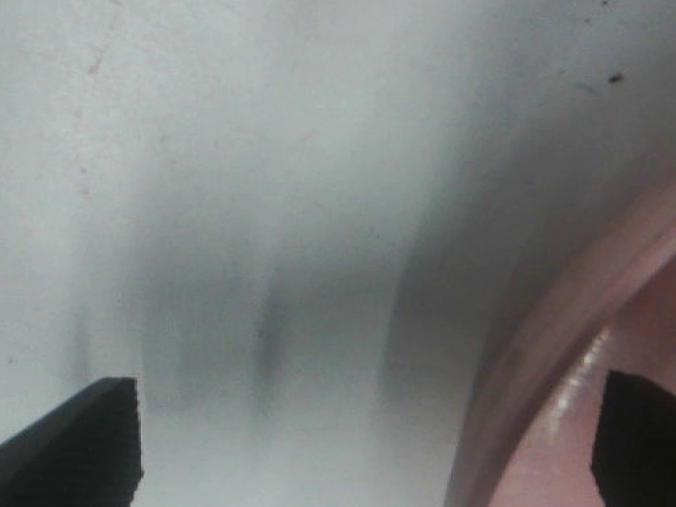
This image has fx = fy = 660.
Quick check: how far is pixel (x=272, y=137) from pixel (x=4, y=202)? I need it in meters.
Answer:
0.049
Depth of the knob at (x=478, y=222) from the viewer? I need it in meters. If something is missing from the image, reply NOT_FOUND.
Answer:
NOT_FOUND
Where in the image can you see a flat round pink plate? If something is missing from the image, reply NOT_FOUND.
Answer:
(x=548, y=359)
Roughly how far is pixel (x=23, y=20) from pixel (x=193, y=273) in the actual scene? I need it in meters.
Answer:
0.051
